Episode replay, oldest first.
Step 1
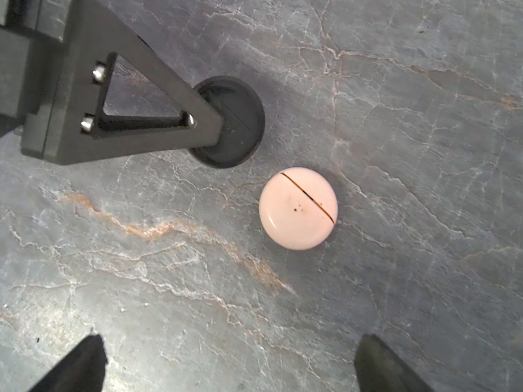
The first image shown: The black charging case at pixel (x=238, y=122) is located 11 cm from the end effector's fingertips.
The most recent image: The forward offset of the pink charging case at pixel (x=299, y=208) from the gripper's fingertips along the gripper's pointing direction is 10 cm.
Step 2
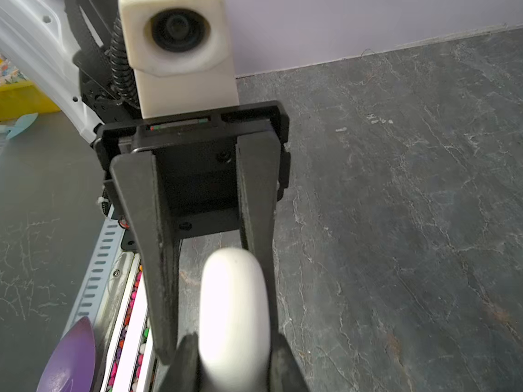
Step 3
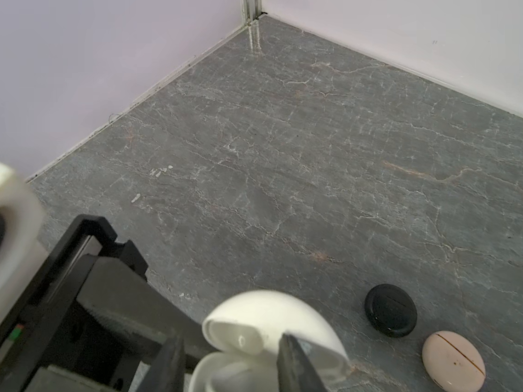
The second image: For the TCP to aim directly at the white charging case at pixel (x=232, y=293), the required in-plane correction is 0 cm right and 2 cm up.
